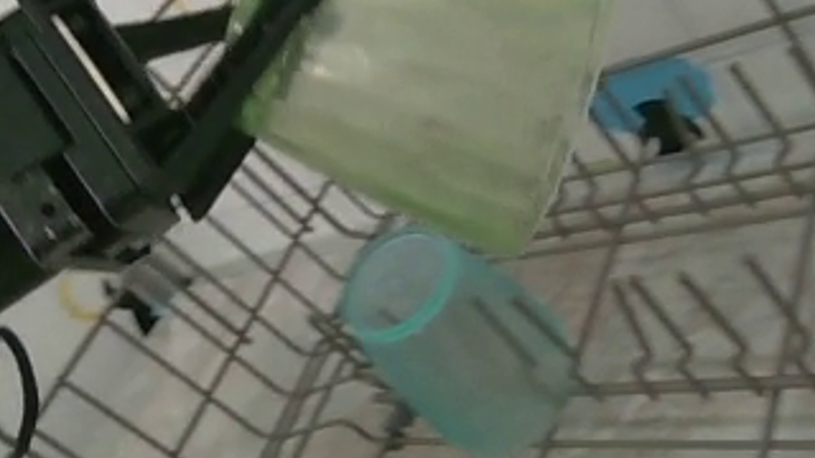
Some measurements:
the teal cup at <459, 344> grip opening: 7 centimetres
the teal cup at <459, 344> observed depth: 40 centimetres
